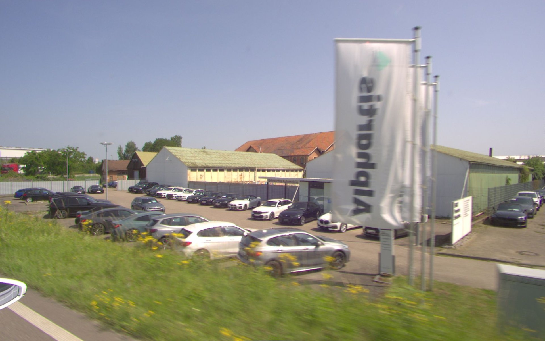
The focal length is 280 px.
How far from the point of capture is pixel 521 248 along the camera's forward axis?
13374mm

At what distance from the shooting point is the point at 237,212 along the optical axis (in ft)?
88.4

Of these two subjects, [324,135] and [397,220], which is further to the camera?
[324,135]

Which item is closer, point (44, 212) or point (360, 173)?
point (360, 173)

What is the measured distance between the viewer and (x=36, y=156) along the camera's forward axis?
2682 inches

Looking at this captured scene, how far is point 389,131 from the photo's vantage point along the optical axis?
5348mm

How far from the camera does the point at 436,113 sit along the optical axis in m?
7.95

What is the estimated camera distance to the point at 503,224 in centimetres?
1790

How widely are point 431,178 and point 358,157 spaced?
12.1 feet

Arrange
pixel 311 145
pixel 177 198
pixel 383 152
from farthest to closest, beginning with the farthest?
pixel 311 145, pixel 177 198, pixel 383 152

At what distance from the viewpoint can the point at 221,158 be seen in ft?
184

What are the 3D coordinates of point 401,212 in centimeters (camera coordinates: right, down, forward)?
(309, 86, 669)

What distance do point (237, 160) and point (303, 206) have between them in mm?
35470

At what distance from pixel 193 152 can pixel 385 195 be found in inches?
2070

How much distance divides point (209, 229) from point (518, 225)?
62.5 ft

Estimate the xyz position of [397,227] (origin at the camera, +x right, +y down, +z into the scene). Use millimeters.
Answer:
(2452, 975, 5476)

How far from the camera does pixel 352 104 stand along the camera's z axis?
5407 mm

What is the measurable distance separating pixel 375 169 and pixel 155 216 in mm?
10681

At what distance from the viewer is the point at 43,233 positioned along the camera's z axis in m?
7.39

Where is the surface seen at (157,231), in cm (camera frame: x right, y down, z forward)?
(-514, 238, 1241)

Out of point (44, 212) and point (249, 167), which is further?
point (249, 167)

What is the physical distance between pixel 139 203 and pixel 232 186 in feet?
55.6

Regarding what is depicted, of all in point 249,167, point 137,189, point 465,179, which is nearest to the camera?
point 465,179
